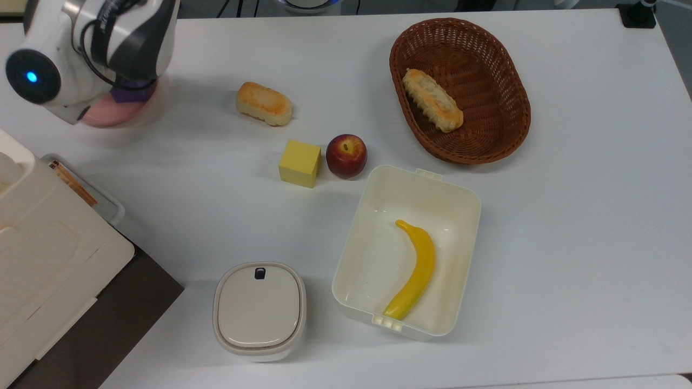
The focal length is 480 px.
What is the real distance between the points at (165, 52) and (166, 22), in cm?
4.0
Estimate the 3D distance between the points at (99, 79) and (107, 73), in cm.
2.6
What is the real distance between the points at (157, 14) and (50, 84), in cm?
16.4
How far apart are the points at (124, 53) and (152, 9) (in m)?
0.070
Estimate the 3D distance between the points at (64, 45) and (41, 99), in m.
0.075
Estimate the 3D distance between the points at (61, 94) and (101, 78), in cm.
11.0
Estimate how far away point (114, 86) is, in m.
0.824
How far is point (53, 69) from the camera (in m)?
0.610
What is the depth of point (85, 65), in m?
0.673
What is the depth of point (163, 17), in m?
0.654
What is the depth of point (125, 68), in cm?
65.9
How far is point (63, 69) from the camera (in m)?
0.619
